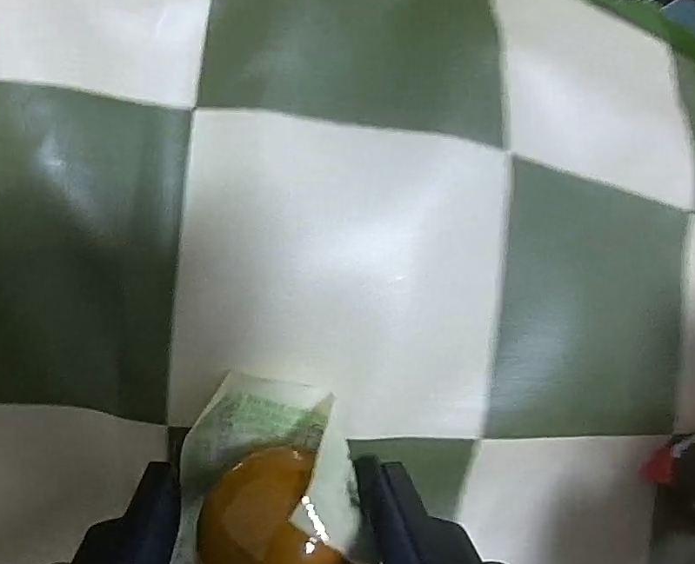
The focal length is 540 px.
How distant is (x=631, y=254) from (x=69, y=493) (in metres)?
0.20

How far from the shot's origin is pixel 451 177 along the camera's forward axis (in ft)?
0.50

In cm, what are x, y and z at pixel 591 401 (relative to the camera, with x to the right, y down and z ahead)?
(8.3, 3.8, 16.3)

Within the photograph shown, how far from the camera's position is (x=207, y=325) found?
0.14 metres

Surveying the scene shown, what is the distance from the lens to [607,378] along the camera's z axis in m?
0.17

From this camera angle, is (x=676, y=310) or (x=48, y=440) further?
(x=676, y=310)

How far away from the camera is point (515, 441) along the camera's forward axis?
15.6 centimetres

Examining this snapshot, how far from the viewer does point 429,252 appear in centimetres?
15.1

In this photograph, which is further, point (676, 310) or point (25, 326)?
point (676, 310)

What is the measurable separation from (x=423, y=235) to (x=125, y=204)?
8.2 centimetres

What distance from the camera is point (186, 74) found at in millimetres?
136

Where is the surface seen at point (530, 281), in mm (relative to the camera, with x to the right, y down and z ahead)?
(57, -1, 159)

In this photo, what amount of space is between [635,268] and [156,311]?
15.7cm

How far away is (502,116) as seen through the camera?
0.509 feet

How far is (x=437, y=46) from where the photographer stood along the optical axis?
0.15 meters

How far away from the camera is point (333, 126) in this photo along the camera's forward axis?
0.14 meters

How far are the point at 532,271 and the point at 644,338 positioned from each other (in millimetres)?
55

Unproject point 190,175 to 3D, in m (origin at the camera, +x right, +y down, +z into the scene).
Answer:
(-0.041, -0.029, 0.137)

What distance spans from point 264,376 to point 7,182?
0.09 metres

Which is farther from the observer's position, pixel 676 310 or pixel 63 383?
pixel 676 310

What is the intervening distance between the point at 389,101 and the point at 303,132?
2.7 cm
